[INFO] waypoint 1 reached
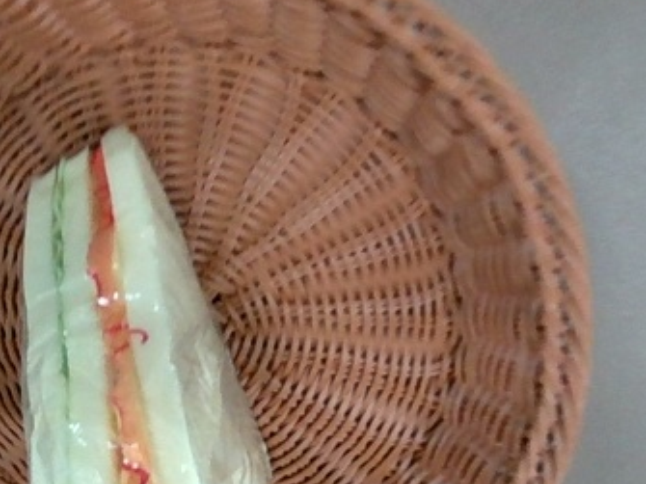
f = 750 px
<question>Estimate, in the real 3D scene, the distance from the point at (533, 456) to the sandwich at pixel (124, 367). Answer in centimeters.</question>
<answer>about 14.1cm</answer>
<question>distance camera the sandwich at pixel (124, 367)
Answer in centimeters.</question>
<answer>about 20.9cm</answer>
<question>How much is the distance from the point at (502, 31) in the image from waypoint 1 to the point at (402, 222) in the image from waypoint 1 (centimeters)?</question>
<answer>about 8.2cm</answer>
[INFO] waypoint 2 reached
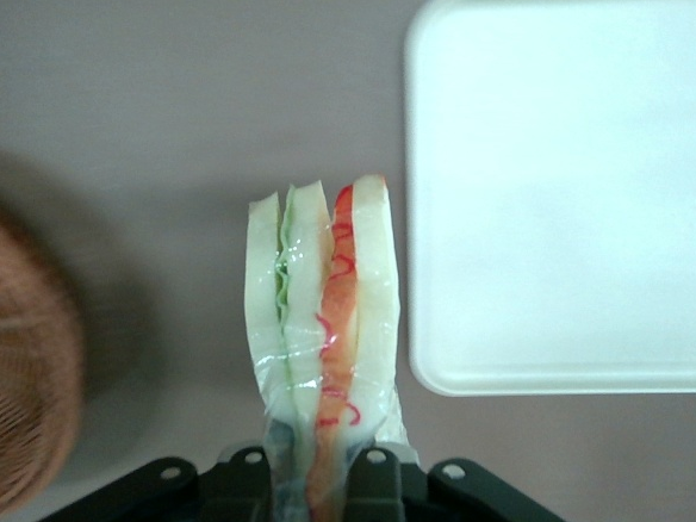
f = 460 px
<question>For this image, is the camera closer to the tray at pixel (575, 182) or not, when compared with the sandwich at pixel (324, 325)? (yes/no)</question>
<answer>no</answer>
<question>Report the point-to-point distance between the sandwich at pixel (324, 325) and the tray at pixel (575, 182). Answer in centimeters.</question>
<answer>about 24.1cm</answer>
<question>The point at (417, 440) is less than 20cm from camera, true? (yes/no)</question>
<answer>no</answer>
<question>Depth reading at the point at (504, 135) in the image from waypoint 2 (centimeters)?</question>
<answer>about 29.4cm</answer>
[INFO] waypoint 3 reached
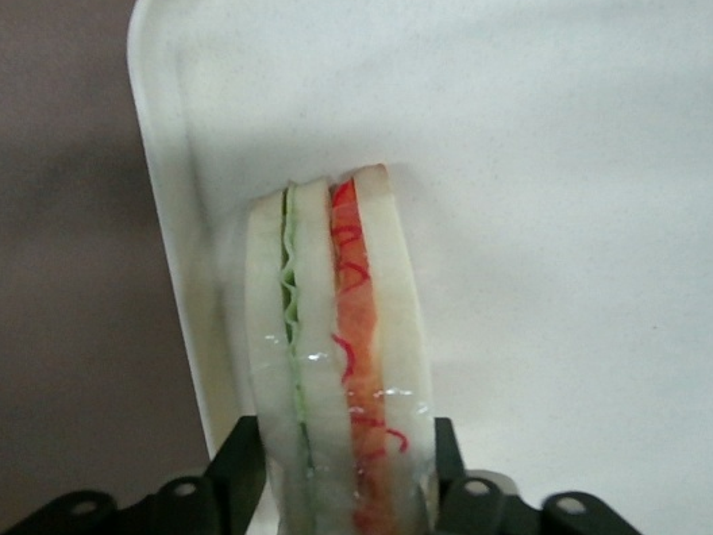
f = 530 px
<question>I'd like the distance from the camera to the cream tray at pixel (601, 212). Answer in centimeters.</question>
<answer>about 18.1cm</answer>
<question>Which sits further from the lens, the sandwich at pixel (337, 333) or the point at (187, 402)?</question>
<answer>the point at (187, 402)</answer>
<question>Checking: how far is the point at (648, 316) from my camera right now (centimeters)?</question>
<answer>about 19.4cm</answer>
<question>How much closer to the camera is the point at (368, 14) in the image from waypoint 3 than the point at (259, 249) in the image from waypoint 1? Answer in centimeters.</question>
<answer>13.1cm</answer>
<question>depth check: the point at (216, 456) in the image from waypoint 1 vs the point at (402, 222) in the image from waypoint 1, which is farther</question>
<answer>the point at (402, 222) in the image from waypoint 1</answer>
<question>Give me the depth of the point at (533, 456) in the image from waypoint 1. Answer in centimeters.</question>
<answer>about 25.7cm</answer>
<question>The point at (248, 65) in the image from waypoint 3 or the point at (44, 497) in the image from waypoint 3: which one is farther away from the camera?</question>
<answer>the point at (44, 497) in the image from waypoint 3</answer>
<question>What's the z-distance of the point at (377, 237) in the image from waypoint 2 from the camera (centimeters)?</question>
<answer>about 14.1cm</answer>
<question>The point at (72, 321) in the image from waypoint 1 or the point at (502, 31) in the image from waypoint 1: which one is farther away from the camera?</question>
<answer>the point at (502, 31) in the image from waypoint 1</answer>
